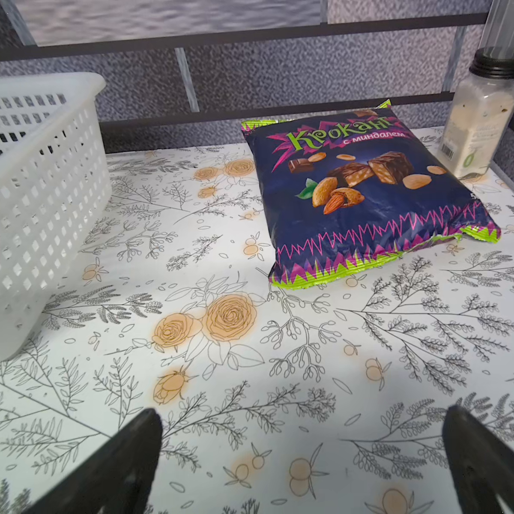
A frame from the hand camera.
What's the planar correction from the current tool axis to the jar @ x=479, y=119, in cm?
right 17.2 centimeters / up 7.6 centimeters
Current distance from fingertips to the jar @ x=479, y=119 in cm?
approximately 30.7 centimeters
